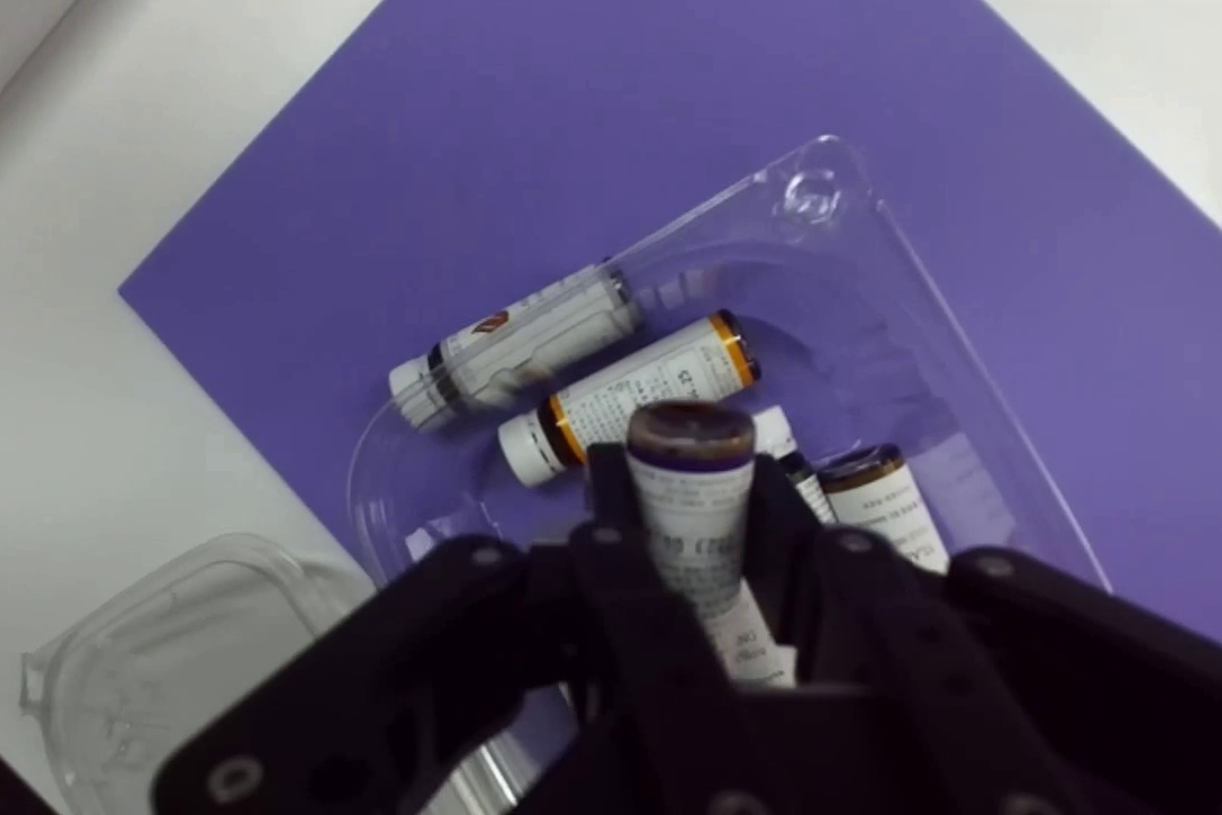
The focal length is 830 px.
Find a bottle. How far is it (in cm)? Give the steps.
Pixel: (695, 366)
Edge pixels: (505, 455), (745, 343)
Size in pixels = √((745 - 505)² + (455 - 343)²) = 265 px
True size ≈ 7.7 cm
Distance = focal length · true size / size in pixels = 830 · 7.7 / 265 = 24.1 cm
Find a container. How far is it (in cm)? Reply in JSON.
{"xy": [790, 252], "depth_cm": 19.8}
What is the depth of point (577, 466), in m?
0.263
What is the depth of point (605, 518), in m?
0.135
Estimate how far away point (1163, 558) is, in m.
0.241
